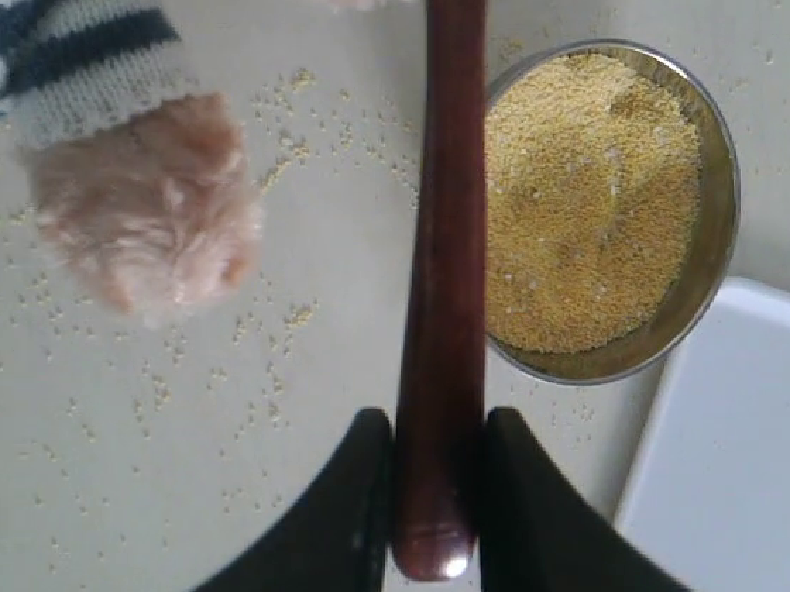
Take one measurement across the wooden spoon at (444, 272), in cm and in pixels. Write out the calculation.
True size ~ 1.2 cm
Endpoints: (412, 271), (483, 275)
Size in pixels = sqrt((483 - 412)**2 + (275 - 271)**2) = 71 px
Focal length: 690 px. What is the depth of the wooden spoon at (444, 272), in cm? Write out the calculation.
Depth = focal length * true size / size in pixels = 690 * 1.2 / 71 = 11.7 cm
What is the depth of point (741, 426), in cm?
41.8
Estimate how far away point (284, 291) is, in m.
0.299
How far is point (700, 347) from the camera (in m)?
0.392
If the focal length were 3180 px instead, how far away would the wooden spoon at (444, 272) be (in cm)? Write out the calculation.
Depth = focal length * true size / size in pixels = 3180 * 1.2 / 71 = 53.7 cm
